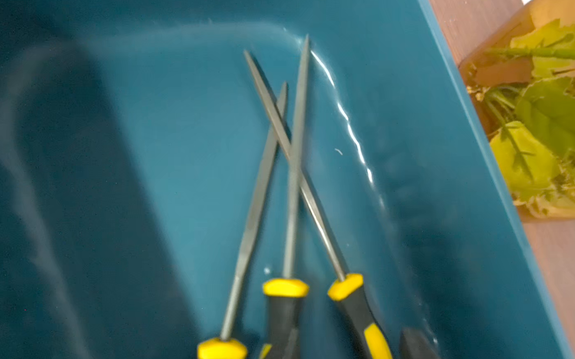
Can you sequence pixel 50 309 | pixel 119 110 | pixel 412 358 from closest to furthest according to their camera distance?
1. pixel 412 358
2. pixel 50 309
3. pixel 119 110

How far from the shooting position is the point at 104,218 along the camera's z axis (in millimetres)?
122

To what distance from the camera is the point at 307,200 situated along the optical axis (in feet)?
0.468

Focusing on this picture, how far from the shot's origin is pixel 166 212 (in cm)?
12.9

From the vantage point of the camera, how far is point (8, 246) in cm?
10.9

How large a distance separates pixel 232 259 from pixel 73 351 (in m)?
0.059

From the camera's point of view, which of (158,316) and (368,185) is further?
(368,185)

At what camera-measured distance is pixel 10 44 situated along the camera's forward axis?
4.34 inches

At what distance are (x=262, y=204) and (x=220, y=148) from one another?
3.3 centimetres

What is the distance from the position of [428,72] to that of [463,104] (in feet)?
0.063

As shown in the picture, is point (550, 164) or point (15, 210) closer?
point (15, 210)

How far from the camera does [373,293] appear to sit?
0.467 ft

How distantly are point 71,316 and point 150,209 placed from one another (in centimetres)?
4.2

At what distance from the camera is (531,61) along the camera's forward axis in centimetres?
15.1

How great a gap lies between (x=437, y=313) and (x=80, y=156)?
0.175 meters

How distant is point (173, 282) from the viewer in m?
0.123

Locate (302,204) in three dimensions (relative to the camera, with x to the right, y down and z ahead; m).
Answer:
(0.009, 0.012, 0.145)

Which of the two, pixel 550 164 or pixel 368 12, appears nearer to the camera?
pixel 368 12

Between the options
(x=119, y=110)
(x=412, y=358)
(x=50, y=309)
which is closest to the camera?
(x=412, y=358)

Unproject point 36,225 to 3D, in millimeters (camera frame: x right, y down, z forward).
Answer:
(-88, 16, 115)

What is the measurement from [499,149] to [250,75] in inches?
6.42

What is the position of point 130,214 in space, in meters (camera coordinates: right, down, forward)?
(-0.063, 0.014, 0.125)

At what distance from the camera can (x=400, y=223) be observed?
13.9 cm
